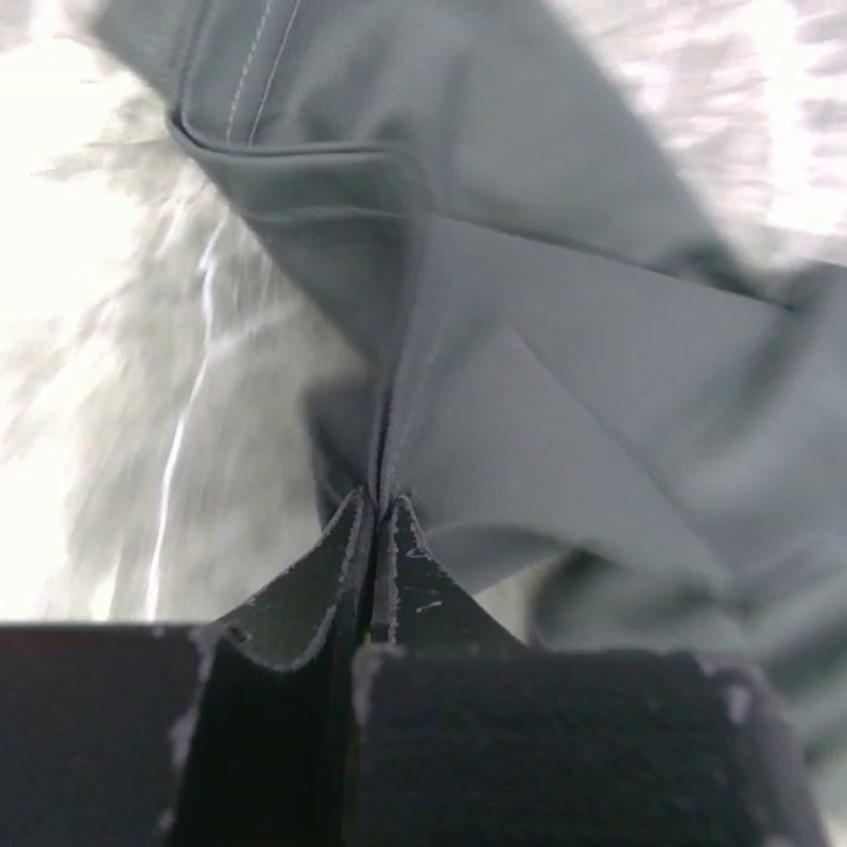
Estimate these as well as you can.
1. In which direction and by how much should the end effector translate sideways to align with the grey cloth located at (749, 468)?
Right by 13.0 cm.
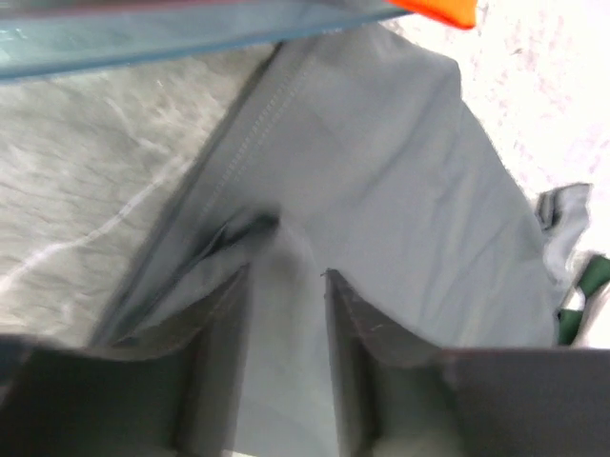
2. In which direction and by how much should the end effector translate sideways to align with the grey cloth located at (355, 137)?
Right by 3.7 cm.
